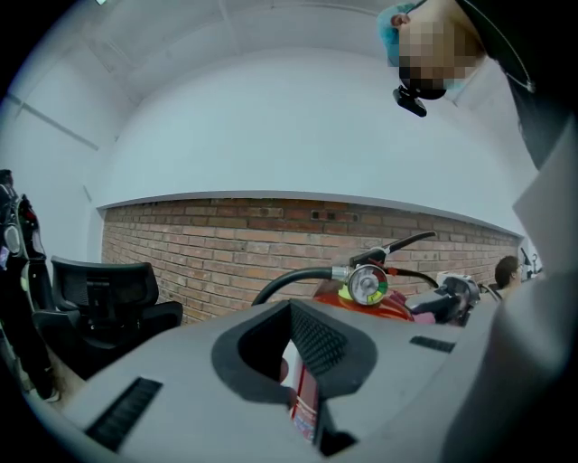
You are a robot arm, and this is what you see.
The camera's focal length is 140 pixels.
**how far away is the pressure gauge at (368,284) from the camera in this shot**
10.8 cm.

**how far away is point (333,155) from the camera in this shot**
51.9 cm.

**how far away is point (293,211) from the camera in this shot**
65.2 cm.

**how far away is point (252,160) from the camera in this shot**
54.4 cm.

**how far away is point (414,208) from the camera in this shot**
50.4 cm.

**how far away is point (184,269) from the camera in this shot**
66.4 cm.

